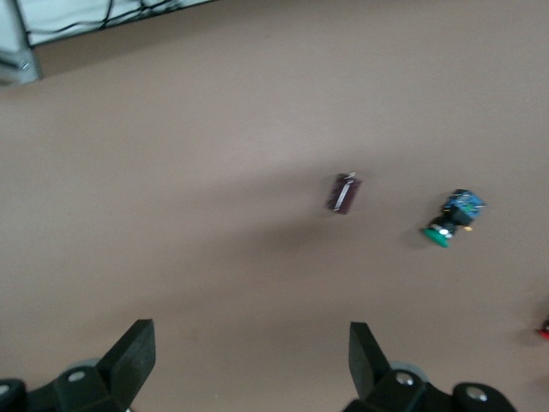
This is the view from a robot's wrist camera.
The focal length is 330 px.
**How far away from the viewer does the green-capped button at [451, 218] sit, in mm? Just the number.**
441

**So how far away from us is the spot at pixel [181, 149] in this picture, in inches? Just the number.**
18.6

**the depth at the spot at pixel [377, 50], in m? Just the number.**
0.435

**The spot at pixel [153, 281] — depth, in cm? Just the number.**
50.8

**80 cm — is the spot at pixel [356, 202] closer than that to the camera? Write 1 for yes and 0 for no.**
1

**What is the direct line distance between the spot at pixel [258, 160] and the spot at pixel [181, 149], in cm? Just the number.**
11.1

